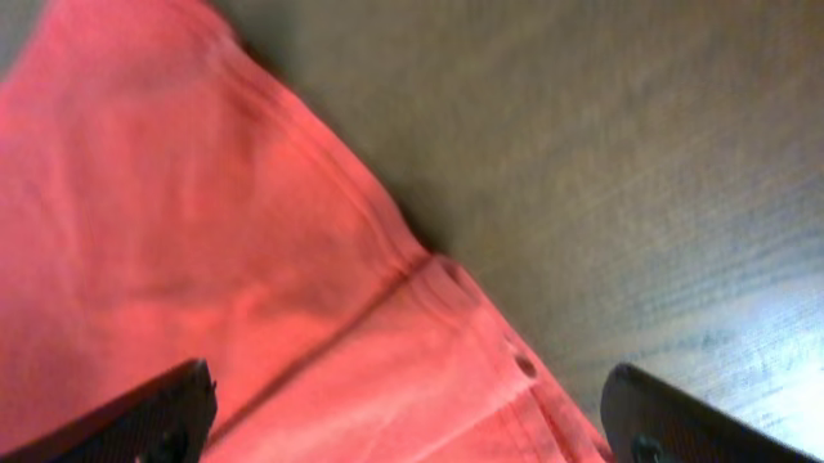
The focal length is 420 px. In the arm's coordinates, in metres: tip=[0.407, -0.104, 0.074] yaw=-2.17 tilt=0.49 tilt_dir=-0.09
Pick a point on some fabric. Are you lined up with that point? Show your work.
Fabric: pixel (207, 242)
Spot straight below the gripper: (458, 314)
Gap right in the picture ≈ -0.124 m
Gap up in the picture ≈ 0.028 m
Picture right, in the arm's axes = (cos(yaw), sin(yaw)) = (cos(-2.17), sin(-2.17)) = (-0.564, -0.826)
Picture up, in the arm's axes = (-sin(yaw), cos(yaw)) = (0.826, -0.564)
Move = gap right · picture right + gap up · picture up = -0.124 · (-0.564, -0.826) + 0.028 · (0.826, -0.564) = (0.093, 0.087) m
Goal = tip + move = (0.407, -0.104) + (0.093, 0.087) = (0.500, -0.017) m
Length of the move = √(0.093² + 0.087²) = 0.127 m
Lined up (within 0.02 m)? 0.127 ≥ 0.02, so no
